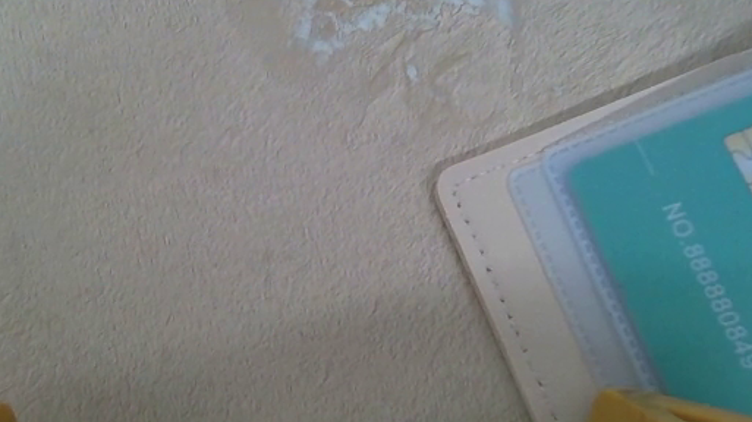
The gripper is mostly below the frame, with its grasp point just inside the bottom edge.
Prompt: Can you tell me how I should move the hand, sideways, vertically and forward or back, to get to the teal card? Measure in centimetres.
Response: right 6.4, then up 3.1, then forward 1.9

